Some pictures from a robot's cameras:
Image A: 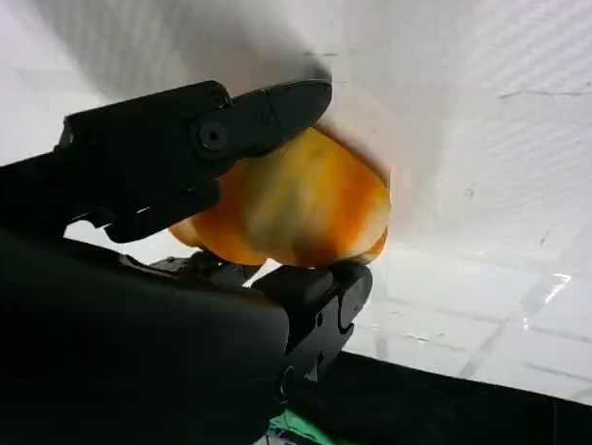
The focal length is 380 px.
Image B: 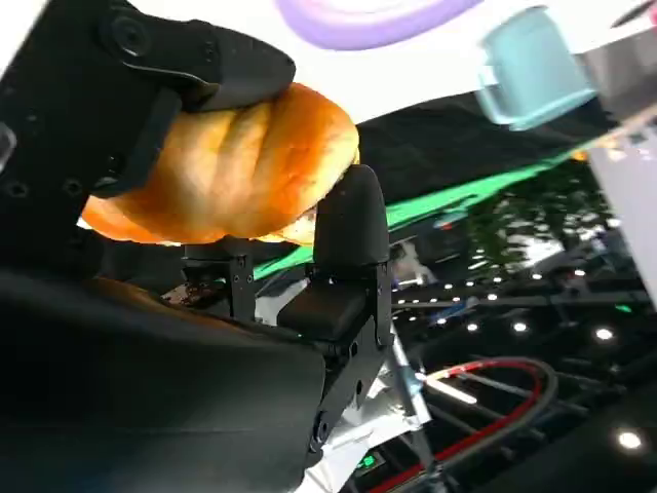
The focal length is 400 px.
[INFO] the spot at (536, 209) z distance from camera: 395.4 cm
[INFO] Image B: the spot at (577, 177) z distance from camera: 374.6 cm
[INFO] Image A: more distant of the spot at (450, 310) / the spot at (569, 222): the spot at (450, 310)
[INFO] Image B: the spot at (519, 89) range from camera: 37.8 cm
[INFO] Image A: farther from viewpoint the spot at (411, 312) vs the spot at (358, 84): the spot at (411, 312)
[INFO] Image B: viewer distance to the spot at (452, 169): 87.1 cm
